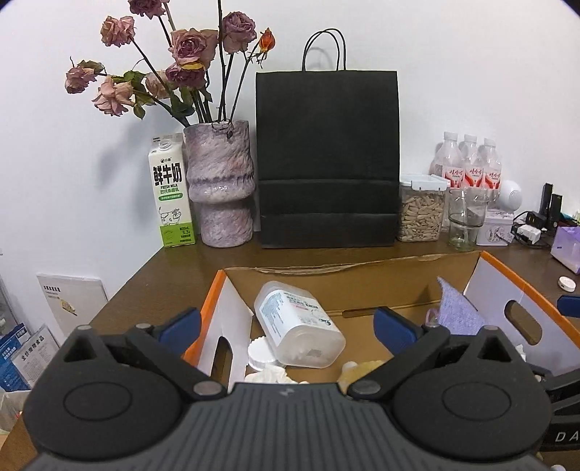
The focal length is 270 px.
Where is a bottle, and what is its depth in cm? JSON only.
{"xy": [299, 322], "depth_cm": 22.4}
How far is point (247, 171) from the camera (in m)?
0.50
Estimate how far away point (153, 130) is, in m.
0.56
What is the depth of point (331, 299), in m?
0.32
